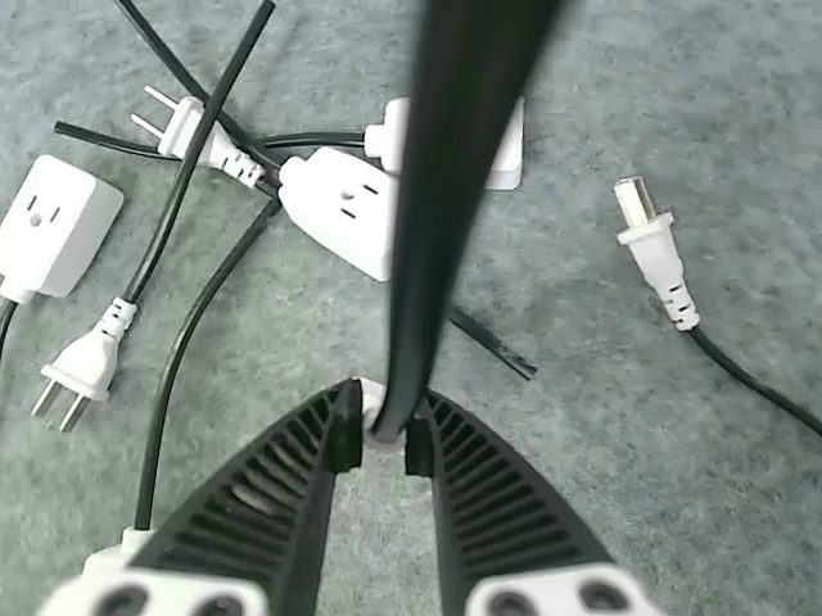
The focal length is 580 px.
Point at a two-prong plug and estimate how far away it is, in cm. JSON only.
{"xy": [84, 368], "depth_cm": 21.5}
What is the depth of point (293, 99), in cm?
23.7
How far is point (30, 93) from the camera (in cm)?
25.6
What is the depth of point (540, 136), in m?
0.22
